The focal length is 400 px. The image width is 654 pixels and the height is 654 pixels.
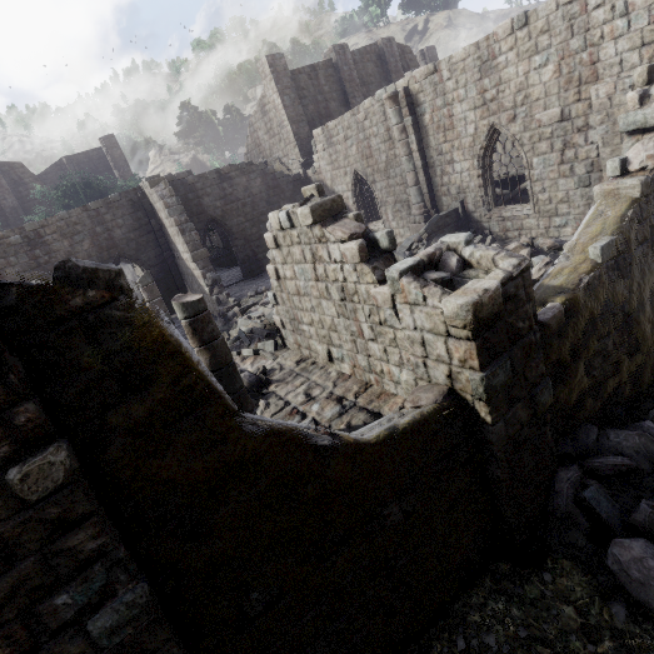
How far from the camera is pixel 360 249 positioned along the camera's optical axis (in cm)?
679

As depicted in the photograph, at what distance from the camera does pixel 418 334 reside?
5945mm

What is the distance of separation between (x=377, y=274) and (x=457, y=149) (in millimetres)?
11244

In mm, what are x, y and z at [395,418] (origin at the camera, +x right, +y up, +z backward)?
(985, -1288, -5854)

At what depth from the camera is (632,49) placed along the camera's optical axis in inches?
393

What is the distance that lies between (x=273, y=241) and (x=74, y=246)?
50.2ft

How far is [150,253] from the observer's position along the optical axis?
21206 millimetres

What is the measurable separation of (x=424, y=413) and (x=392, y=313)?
200 centimetres

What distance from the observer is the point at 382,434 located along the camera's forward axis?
5.19m

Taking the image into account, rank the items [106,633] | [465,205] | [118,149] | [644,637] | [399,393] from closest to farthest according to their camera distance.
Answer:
[106,633] < [644,637] < [399,393] < [465,205] < [118,149]

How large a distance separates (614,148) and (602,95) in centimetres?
148

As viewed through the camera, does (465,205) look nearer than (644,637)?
No

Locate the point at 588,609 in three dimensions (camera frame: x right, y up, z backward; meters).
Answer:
(3.47, -3.73, -5.63)

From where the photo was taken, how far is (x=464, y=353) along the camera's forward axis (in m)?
5.33

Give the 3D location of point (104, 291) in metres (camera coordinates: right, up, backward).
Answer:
(-1.85, 0.30, -3.27)

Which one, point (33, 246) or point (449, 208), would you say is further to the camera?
point (33, 246)

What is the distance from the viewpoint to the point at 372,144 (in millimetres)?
18879

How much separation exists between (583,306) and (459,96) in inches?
426

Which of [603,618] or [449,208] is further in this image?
[449,208]

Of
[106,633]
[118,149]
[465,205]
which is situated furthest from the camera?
[118,149]

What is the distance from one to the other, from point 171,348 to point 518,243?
11141mm

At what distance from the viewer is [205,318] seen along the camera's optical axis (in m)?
6.56

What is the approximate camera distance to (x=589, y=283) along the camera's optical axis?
715 centimetres
